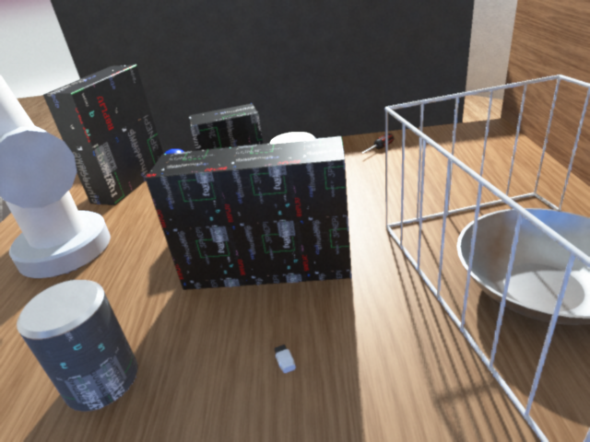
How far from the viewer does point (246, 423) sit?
38.7 cm

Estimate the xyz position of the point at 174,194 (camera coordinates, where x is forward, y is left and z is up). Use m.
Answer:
(0.476, 0.134, 0.029)

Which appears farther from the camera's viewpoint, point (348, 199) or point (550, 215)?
point (348, 199)

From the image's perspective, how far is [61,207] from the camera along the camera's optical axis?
60.4cm

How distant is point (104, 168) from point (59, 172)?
6.90 inches

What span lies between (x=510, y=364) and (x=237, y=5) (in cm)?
97.1

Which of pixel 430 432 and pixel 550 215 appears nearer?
pixel 430 432

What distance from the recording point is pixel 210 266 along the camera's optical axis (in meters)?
0.53

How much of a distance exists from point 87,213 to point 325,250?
1.357 feet

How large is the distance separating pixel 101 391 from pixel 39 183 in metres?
0.30

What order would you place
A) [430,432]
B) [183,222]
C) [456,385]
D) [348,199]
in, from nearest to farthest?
[430,432] < [456,385] < [183,222] < [348,199]

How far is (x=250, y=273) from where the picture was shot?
534mm

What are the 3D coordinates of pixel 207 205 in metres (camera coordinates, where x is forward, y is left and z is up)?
(0.483, 0.098, 0.017)

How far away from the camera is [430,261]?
544 mm

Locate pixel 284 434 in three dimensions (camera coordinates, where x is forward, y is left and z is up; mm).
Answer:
(374, 9, -186)

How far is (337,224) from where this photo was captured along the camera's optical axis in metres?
0.49

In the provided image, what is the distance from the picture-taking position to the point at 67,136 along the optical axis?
718mm

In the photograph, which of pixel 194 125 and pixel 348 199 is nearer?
pixel 194 125

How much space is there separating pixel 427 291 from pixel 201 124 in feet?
1.31

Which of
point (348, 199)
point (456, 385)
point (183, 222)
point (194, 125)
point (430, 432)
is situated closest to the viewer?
point (430, 432)

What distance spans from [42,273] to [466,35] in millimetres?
1066

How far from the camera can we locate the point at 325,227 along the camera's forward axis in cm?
49.4

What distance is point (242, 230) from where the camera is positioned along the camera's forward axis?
19.69 inches
